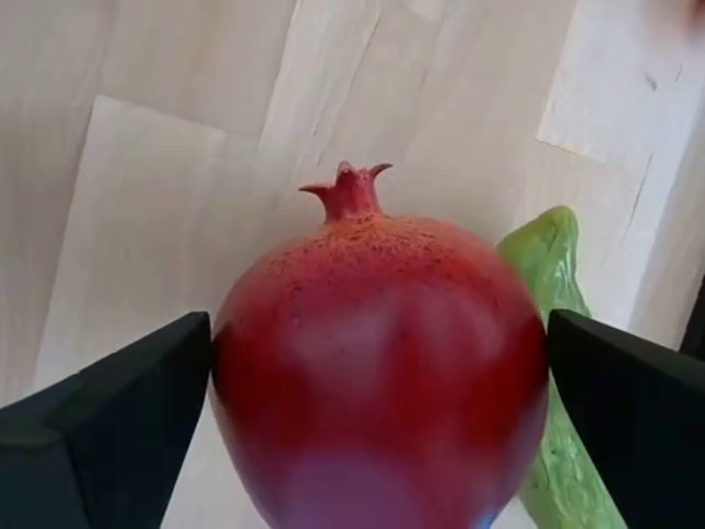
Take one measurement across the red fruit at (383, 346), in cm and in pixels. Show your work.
Physical size ~ 6.7 cm
Edges: (218, 346), (542, 346)
Size in pixels = 542 - 218 = 324 px
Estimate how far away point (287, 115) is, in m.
0.145
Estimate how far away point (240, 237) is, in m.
0.146
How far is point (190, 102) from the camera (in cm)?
13.6
